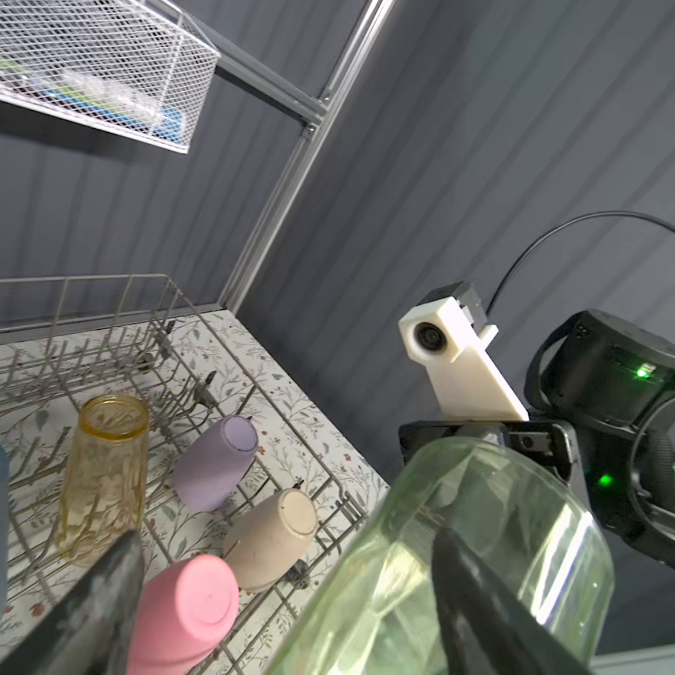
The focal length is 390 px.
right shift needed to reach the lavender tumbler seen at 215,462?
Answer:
No
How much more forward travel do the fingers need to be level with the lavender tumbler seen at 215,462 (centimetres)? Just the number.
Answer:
27.3
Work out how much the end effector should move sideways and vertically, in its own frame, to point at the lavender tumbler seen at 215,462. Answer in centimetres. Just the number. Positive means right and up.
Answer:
[-8.2, -24.4]
